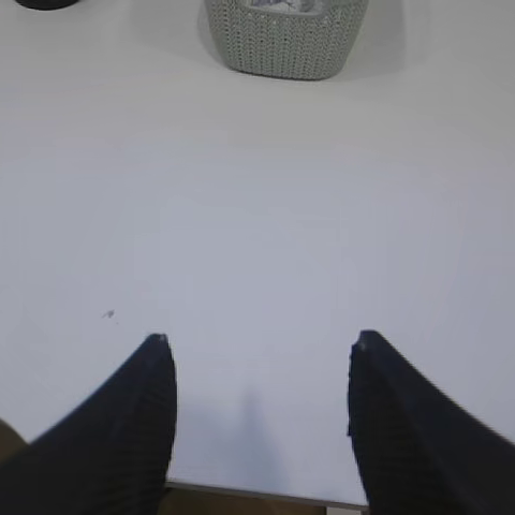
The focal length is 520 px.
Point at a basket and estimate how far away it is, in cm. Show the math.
Position in the image: (260, 42)
Opposite edges: (214, 40), (354, 40)
Size in pixels = 354 - 214 = 140 px
True size ≈ 12.9 cm
Depth = focal length × true size / size in pixels = 520 × 12.9 / 140 = 47.9 cm
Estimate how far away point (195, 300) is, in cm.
36.7
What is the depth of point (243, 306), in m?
0.365
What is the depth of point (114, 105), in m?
0.479
